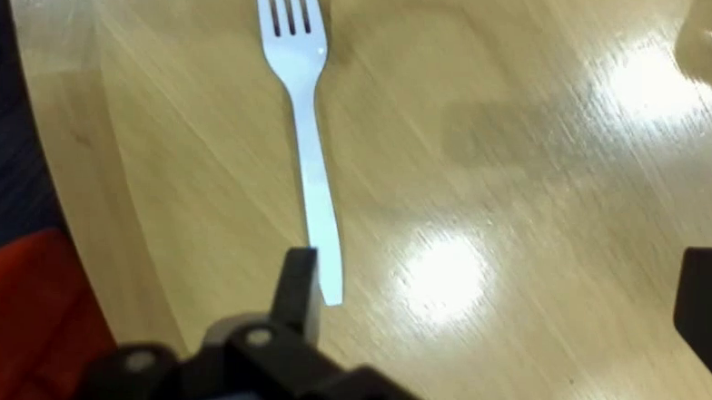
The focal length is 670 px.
(1) Check if pixel column 143, row 63 is closer to camera than pixel column 9, row 188. Return a boolean.
Solution: True
(2) How far into the scene is pixel column 704, row 132, counting from the camera?
Solution: About 11.8 inches.
(3) At what distance from the camera does pixel column 427, row 82 appear?
Solution: About 11.1 inches.
(4) Pixel column 539, row 114 — depth?
Solution: About 11.5 inches.
(5) Could you estimate how far pixel column 370, row 121 is from the camera?
Solution: About 11.4 inches.
(6) Find the distance between pixel column 355, row 279 and the camera.
Solution: About 12.6 inches.
